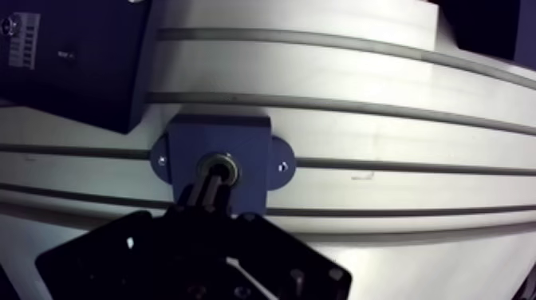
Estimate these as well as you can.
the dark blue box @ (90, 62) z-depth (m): 0.207
